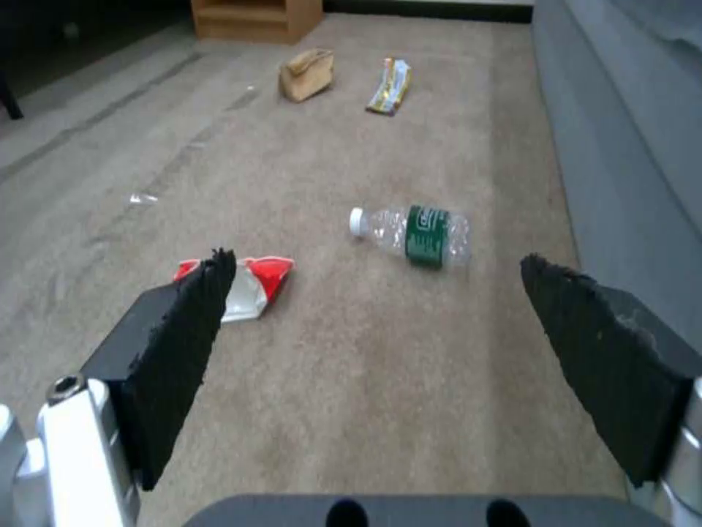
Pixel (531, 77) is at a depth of 101.8 centimeters.
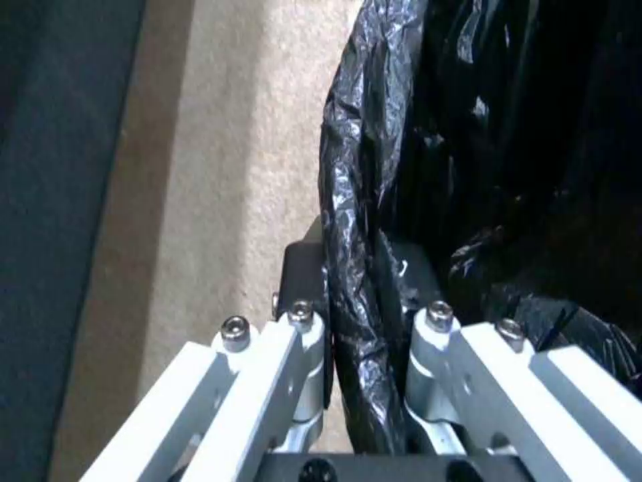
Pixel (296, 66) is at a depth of 47.4 centimeters.
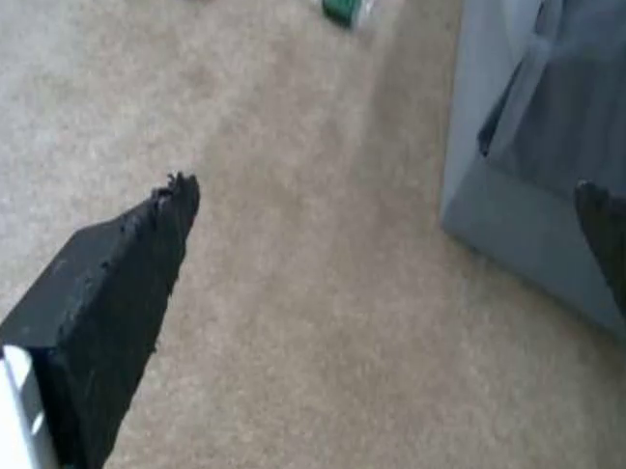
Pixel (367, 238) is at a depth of 53.7 centimeters.
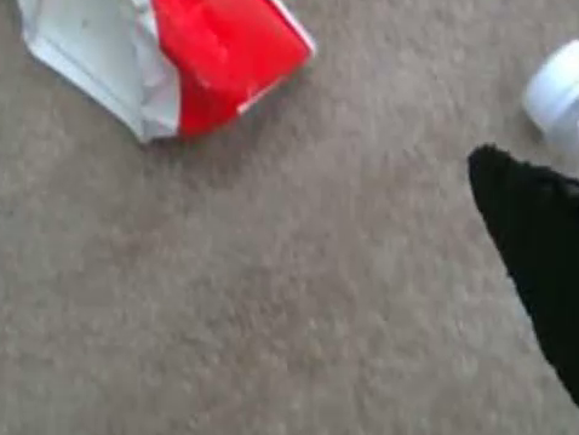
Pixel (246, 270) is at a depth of 23.9 centimeters.
